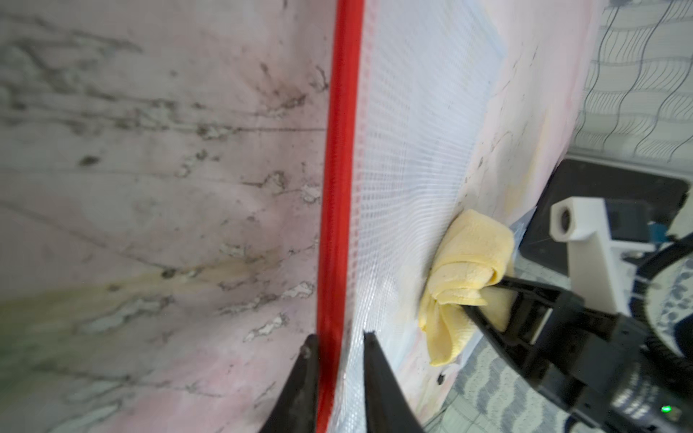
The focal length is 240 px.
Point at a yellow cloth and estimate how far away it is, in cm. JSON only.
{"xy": [475, 250], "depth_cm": 18.1}
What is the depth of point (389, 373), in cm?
7.3
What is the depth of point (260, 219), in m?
0.09
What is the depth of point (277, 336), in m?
0.11
